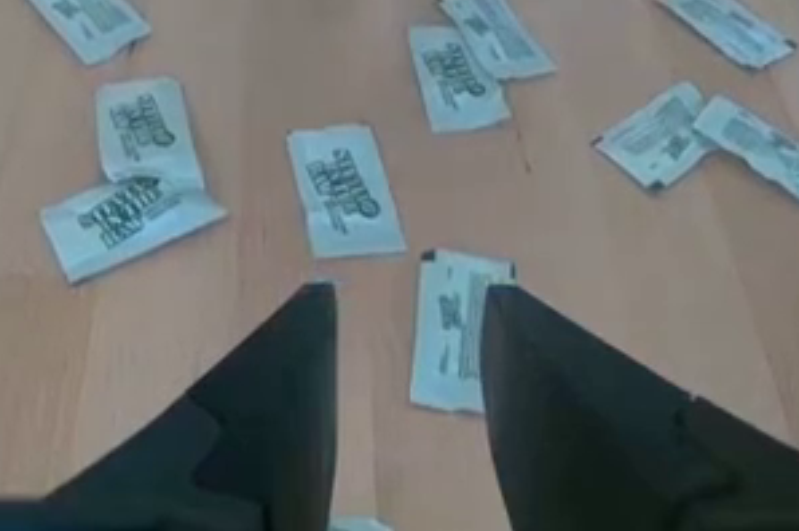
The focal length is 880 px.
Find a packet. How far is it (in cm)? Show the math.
Location: (347, 183)
Edge pixels: (302, 202), (386, 182)
Size in pixels = sqrt((386 - 302)^2 + (202 - 182)^2) = 86 px
Actual size ≈ 3.4 cm
Depth = focal length * actual size / size in pixels = 880 * 3.4 / 86 = 34.8 cm
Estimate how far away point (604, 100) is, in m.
0.378
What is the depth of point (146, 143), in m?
0.340
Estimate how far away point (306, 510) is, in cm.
7.3
